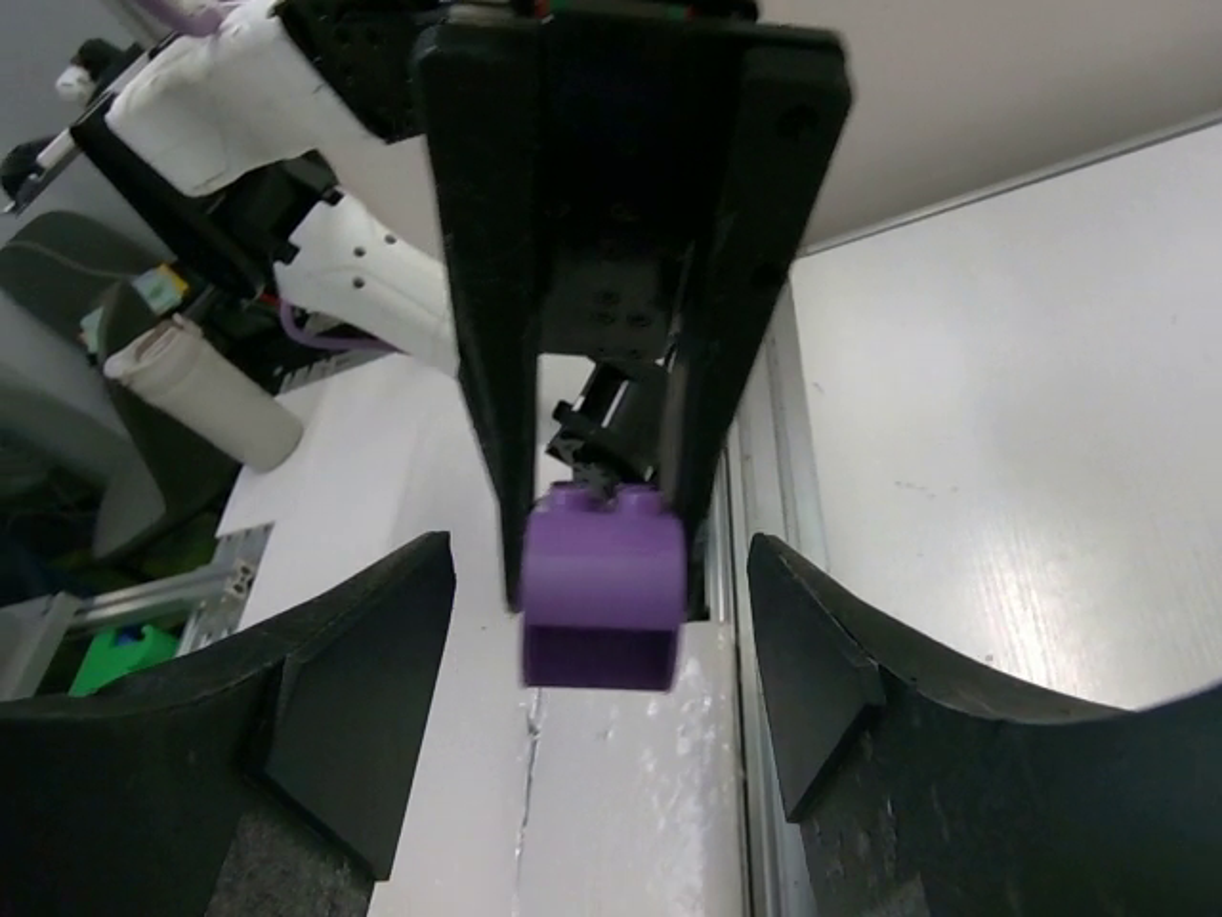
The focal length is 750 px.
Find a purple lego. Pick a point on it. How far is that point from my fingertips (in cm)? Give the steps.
Where the fingertips would meet: at (598, 549), depth ~ 14.9 cm
Purple lego: at (604, 564), depth ~ 14.9 cm
Ahead = object depth - fingertip depth = 14.9 - 14.9 = 0.0 cm
Right of the fingertips ~ 0.1 cm
Down from the fingertips ~ 0.3 cm
Distance = sqrt(ahead**2 + right**2 + down**2) = sqrt(0.0**2 + 0.1**2 + 0.3**2) = 0.3 cm
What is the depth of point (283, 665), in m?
0.08
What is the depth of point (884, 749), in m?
0.07
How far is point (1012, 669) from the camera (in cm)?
41.5
